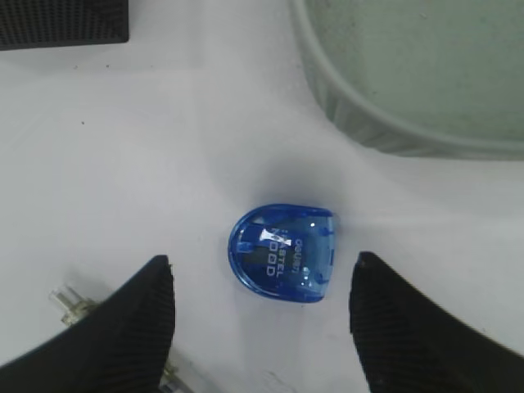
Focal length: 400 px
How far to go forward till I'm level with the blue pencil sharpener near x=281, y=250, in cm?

2.7cm

